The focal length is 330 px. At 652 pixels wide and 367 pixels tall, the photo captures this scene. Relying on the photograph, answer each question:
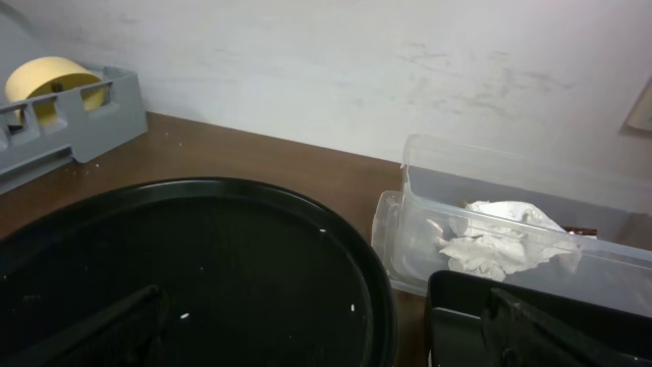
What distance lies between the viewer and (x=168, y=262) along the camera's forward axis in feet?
1.073

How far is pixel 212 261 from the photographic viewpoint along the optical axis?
336mm

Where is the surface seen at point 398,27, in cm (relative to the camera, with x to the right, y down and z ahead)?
(12.0, -24.7, 52.3)

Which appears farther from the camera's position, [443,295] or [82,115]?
[82,115]

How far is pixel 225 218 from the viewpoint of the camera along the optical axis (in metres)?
0.399

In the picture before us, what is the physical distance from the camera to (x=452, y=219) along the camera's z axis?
30.1cm

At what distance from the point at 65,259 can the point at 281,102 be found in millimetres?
416

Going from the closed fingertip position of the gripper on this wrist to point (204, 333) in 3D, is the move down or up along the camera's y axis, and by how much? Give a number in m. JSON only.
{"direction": "down", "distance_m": 0.087}

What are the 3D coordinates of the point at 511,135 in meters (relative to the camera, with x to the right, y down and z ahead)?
(0.323, -0.082, 0.563)

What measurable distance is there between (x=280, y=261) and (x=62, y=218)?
0.774 ft

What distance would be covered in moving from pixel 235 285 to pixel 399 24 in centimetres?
45.4

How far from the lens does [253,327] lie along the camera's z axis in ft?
0.902

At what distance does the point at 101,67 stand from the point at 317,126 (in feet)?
1.286

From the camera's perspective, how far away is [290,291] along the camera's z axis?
31.4 centimetres

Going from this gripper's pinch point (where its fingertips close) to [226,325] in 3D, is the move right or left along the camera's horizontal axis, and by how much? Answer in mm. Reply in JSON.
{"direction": "left", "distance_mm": 80}

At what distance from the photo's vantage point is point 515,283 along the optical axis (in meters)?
0.329

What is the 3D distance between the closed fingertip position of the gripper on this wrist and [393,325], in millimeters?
204

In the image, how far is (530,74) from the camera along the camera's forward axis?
0.516m

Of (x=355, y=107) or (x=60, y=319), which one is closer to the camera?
(x=60, y=319)

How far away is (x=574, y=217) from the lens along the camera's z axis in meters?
0.460

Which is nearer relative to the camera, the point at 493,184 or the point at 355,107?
the point at 493,184

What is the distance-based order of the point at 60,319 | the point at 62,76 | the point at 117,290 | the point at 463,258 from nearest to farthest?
the point at 60,319
the point at 117,290
the point at 463,258
the point at 62,76

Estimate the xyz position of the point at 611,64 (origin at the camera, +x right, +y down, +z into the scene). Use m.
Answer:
(0.430, -0.176, 0.488)

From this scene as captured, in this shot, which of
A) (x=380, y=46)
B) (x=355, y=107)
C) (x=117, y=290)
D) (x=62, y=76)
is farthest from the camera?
(x=355, y=107)

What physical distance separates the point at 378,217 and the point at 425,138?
0.402 ft

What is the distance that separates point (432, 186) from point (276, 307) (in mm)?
279

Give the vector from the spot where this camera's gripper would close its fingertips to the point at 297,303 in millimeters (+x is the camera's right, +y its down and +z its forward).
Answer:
(-23, 75, 207)
